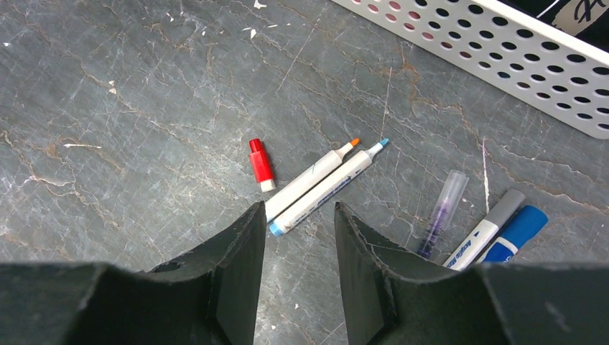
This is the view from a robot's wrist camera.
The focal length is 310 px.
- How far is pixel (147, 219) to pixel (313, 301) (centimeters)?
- 14.8 cm.
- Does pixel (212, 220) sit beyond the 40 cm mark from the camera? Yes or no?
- No.
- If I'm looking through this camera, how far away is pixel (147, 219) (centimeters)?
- 25.1 cm.
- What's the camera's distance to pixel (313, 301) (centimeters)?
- 23.6 cm.
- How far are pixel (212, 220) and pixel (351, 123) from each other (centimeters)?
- 13.4 cm.
